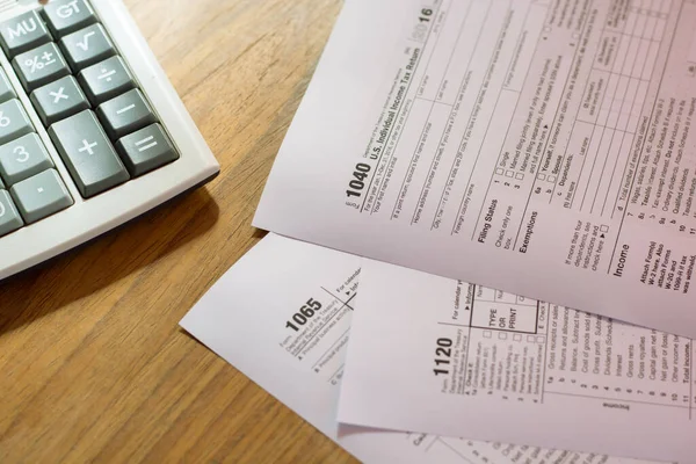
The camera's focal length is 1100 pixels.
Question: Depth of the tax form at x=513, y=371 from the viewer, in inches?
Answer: 14 inches

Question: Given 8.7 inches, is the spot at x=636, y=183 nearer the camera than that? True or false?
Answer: False

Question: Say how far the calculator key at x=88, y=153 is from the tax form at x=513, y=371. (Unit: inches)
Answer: 6 inches

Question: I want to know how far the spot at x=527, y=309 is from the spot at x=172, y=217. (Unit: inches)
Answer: 5 inches

